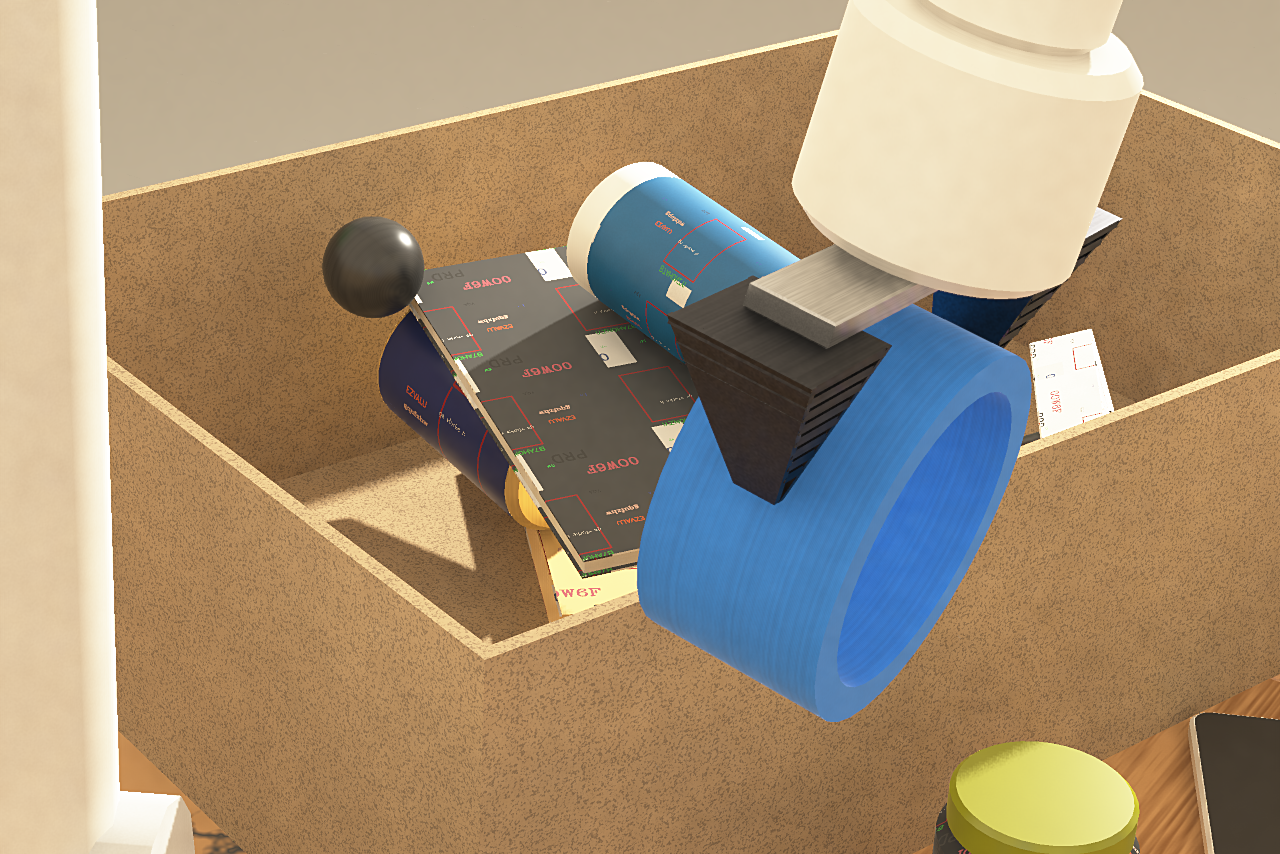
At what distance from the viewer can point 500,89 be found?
3.993 meters

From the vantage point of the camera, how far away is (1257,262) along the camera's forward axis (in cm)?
129.1

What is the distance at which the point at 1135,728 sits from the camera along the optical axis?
3.575ft

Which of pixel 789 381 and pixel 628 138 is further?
pixel 628 138

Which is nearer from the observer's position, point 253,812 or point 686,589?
point 686,589

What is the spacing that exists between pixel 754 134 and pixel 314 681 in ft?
1.802

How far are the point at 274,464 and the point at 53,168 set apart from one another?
1.915 ft

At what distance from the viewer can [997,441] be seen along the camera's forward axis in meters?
0.610

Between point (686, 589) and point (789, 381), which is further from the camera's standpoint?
point (686, 589)

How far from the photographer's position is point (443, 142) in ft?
4.055

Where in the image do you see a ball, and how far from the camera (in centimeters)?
(373,267), 114.7 centimeters

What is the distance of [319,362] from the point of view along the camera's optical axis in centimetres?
124.1

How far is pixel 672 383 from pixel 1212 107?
10.268 ft

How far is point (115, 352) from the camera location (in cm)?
116.2

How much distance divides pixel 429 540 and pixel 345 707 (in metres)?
0.315

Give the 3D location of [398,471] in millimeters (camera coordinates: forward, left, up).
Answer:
(1269, 120, -22)

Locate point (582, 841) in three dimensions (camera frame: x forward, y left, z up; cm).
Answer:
(88.3, 2.0, -14.3)

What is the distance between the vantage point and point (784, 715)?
92.9 centimetres
